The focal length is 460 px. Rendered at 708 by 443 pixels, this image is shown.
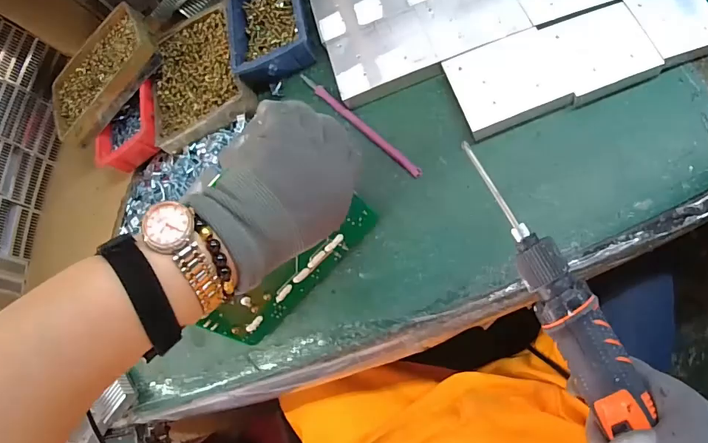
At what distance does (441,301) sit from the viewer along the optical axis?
40.4 cm

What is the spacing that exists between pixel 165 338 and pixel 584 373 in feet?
0.84

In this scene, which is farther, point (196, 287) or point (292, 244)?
point (292, 244)

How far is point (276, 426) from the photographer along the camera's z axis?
0.84m

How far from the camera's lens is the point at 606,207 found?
0.37 m

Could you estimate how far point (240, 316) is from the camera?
422mm

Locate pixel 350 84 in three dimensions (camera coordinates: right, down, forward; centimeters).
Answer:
(-0.6, -14.2, 46.0)

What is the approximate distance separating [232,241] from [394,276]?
20.3 cm

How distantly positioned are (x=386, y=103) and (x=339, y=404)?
0.37 metres

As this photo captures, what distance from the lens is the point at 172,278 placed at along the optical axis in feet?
0.77

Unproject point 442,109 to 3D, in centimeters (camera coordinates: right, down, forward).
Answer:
(8.8, -11.3, 44.4)

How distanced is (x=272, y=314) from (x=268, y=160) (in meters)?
0.22

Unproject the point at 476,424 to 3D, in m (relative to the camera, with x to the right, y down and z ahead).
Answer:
(0.129, 0.225, 0.451)

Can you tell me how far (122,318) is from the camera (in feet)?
0.71

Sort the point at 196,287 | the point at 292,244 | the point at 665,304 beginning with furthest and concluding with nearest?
1. the point at 665,304
2. the point at 292,244
3. the point at 196,287

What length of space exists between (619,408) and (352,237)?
0.926 ft

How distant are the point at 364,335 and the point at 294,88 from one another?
0.948 ft

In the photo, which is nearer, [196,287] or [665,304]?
[196,287]

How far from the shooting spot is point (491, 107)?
0.41 metres

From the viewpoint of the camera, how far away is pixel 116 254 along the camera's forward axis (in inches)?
8.73

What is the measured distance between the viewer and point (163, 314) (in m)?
0.23

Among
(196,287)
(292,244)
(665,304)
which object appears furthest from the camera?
(665,304)
